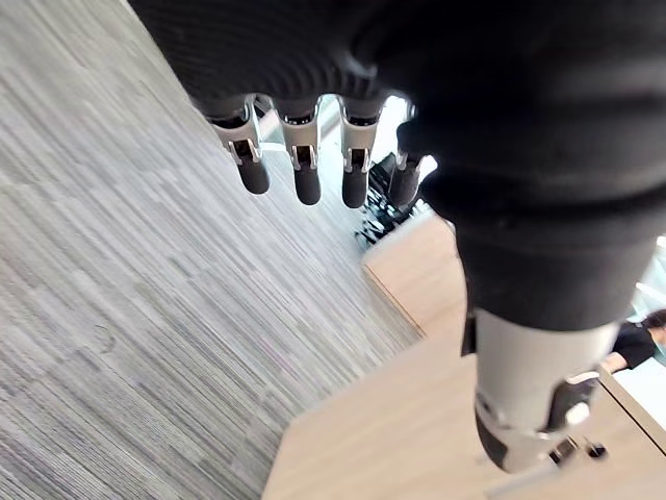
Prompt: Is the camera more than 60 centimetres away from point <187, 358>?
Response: Yes

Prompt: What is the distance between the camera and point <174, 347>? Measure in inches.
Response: The camera is 37.0 inches from point <174, 347>.

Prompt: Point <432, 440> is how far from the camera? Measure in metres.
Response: It's about 0.595 metres away.

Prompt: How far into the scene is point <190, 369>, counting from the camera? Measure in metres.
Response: Estimated at 0.940 metres.

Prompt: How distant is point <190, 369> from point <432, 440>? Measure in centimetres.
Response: I get 71.2 centimetres.

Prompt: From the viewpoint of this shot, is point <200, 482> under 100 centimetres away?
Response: Yes

